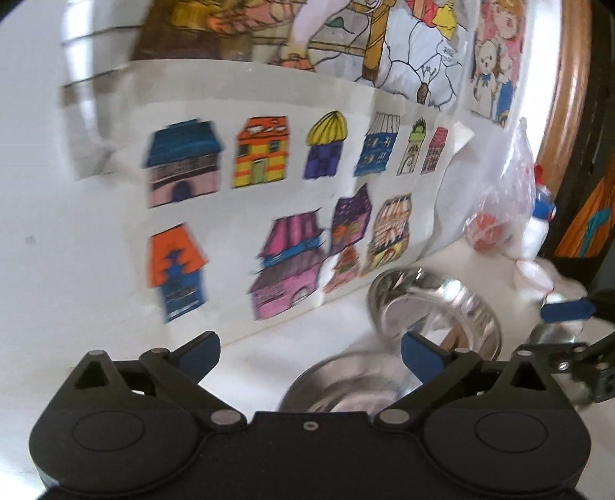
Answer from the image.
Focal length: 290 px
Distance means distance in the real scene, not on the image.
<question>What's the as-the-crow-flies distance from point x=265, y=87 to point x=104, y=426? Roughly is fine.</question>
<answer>18cm.</answer>
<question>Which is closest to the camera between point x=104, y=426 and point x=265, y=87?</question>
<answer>Point x=104, y=426.</answer>
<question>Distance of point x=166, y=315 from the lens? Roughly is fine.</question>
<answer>20cm.</answer>
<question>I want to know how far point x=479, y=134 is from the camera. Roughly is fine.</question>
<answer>36cm.</answer>
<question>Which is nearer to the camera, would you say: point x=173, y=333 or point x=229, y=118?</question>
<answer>Point x=229, y=118.</answer>
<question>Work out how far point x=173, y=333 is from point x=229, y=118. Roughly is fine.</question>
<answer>17cm.</answer>
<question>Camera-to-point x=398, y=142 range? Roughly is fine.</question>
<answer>25cm.</answer>
